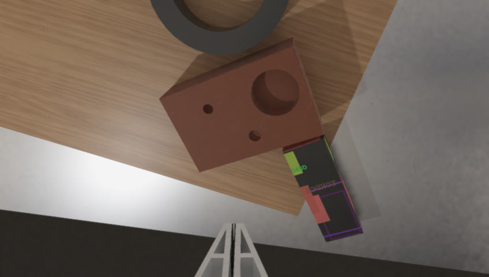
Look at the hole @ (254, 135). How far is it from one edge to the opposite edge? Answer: 0.011 metres
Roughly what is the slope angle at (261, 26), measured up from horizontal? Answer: 0°
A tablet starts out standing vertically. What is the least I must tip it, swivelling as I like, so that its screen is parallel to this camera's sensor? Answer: 62°
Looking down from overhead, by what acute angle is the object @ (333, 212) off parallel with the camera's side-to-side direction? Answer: 64°
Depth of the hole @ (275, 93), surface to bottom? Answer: 0.012 metres
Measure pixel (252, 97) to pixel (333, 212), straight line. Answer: 0.149 metres
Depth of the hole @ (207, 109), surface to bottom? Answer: 0.006 metres
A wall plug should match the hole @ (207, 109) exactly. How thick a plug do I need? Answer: 0.009 metres
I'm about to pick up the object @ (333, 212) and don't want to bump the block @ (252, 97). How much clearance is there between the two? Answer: 0.012 metres
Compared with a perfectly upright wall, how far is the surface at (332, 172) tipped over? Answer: 90°
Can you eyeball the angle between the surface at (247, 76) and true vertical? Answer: 90°
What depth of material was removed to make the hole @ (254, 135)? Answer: 0.004 metres
